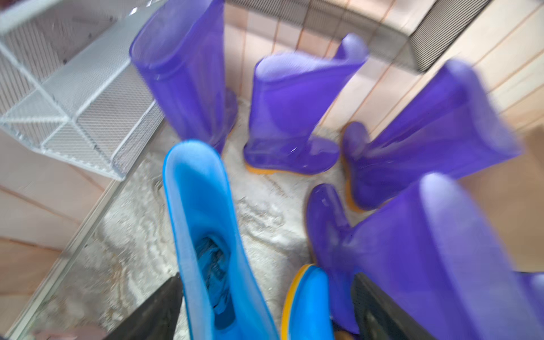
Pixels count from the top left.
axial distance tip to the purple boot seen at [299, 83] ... 0.17 metres
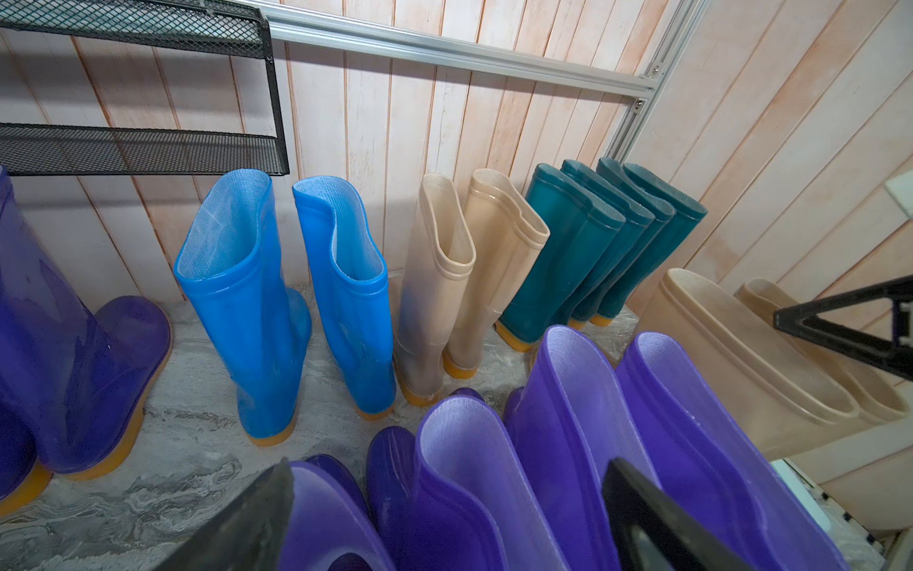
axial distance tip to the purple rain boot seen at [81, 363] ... 0.19 metres
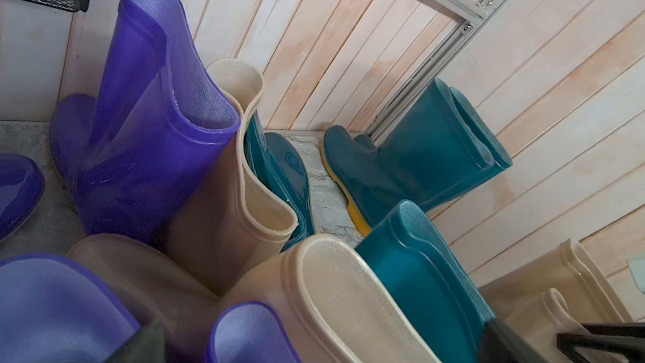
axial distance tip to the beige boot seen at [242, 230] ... 0.12 metres
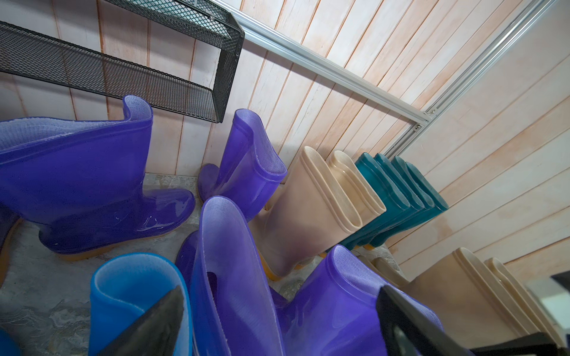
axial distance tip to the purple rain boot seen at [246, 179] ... 0.22 metres
